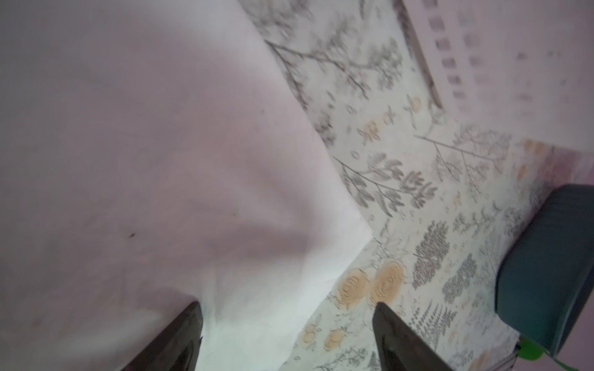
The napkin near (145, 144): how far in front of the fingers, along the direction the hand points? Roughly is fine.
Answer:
0.01 m
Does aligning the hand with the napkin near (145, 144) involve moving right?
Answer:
no
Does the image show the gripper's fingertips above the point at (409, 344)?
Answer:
yes
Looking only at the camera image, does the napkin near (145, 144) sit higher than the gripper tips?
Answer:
yes
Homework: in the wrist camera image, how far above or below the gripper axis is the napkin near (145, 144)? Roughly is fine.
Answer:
up: 0.07 m
